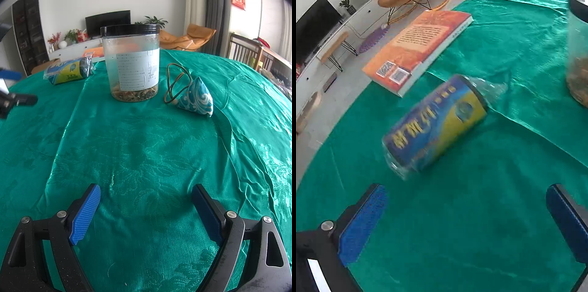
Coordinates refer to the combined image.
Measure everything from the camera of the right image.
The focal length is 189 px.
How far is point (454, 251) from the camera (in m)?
0.16
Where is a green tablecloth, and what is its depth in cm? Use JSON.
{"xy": [494, 226], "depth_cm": 16.2}
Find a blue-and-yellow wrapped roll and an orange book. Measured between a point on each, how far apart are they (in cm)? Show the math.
Blue-and-yellow wrapped roll: pixel (435, 128), depth: about 17.7 cm
Orange book: pixel (420, 49), depth: about 30.2 cm
Gap in the image plane: about 14.9 cm
Depth gap = 30.2 - 17.7 = 12.5 cm
Straight-line distance = sqrt(gap in the image plane^2 + depth gap^2) = sqrt(14.9^2 + 12.5^2) = 19.4 cm
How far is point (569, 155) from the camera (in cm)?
16.6
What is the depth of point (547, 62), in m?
0.22
